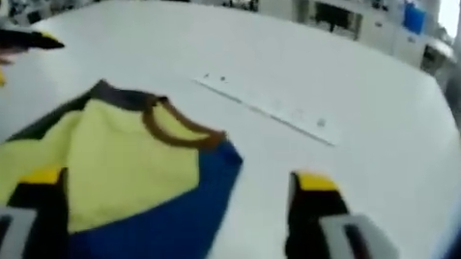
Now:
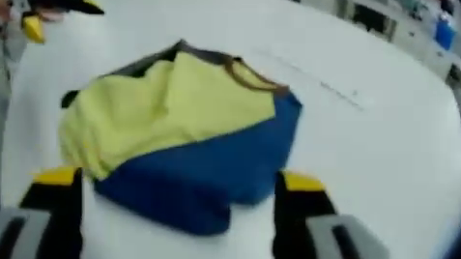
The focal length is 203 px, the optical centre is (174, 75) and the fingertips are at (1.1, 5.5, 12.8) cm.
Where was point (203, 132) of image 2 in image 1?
[103, 216]
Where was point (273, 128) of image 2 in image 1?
[196, 200]
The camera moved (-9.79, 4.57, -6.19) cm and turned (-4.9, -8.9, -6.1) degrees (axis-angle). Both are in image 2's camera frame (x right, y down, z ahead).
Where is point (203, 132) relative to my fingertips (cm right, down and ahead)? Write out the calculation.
In image 1: (103, 216)
Lens distortion: too large to triangulate
Depth by eye ≈ 25.0 cm
Right of the camera ≈ 3.6 cm
Down from the camera ≈ 7.3 cm
From the fingertips = (right, down, depth) − fingertips = (3.6, 7.3, 25.0) − (1.1, 5.5, 12.8) = (2.5, 1.8, 12.2) cm
Is that point where the fingertips would close? no
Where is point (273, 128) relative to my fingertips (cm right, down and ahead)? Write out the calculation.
In image 1: (196, 200)
Lens distortion: too large to triangulate
Depth by eye ≈ 24.5 cm
Right of the camera ≈ 13.2 cm
Down from the camera ≈ 7.0 cm
From the fingertips = (right, down, depth) − fingertips = (13.2, 7.0, 24.5) − (1.1, 5.5, 12.8) = (12.1, 1.5, 11.7) cm
Is that point where the fingertips would close? no
